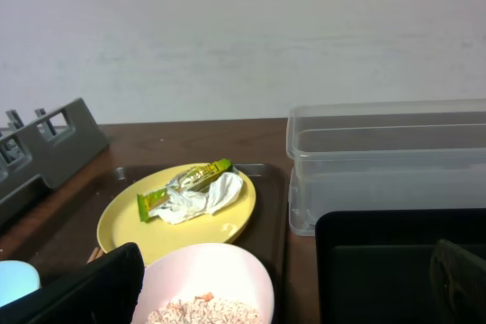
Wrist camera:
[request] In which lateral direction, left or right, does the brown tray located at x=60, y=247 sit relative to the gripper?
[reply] left
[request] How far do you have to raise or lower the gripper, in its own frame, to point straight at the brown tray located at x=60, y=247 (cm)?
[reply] down by 16.0 cm
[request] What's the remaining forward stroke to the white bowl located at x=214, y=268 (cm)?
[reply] approximately 12.9 cm
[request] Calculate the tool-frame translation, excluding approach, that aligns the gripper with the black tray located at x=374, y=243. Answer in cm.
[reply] right by 9.8 cm / down by 13.5 cm
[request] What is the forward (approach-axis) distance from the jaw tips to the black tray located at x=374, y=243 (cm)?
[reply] approximately 17.2 cm
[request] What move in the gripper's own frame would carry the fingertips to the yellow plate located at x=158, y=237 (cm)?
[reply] left by 14.2 cm / down by 14.8 cm / forward by 19.6 cm
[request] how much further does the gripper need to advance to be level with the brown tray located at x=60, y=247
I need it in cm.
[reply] approximately 19.1 cm
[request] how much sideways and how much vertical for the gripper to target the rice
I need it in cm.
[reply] left by 6.4 cm / down by 14.8 cm
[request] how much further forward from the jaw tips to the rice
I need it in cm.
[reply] approximately 10.0 cm
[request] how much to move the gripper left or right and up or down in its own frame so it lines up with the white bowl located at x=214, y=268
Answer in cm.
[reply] left by 6.1 cm / down by 12.9 cm
